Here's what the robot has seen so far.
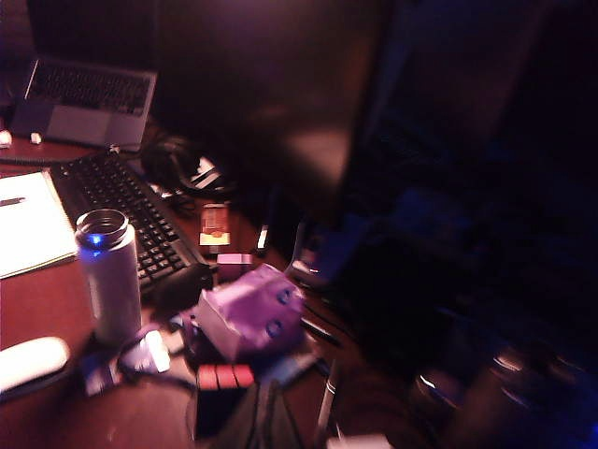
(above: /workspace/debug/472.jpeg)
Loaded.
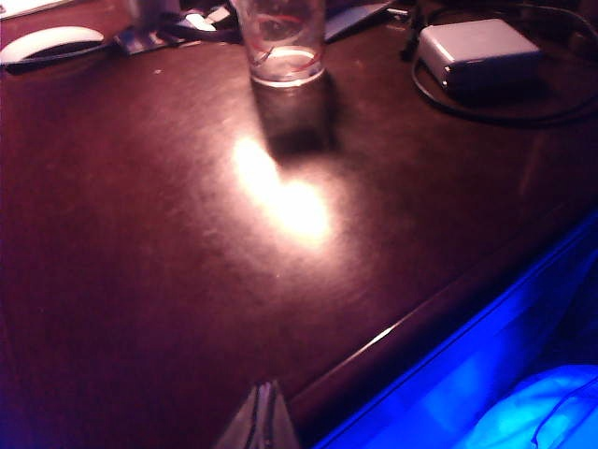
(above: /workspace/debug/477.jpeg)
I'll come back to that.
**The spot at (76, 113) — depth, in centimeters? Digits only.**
37.6

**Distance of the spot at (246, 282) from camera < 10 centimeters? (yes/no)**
No.

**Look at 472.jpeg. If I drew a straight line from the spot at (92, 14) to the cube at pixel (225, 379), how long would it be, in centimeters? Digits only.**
99.8

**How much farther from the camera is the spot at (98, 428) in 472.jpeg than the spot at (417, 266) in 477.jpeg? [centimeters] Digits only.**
29.8

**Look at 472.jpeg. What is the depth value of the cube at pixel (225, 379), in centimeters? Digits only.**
43.3

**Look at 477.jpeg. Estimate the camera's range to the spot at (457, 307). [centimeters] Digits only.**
20.0

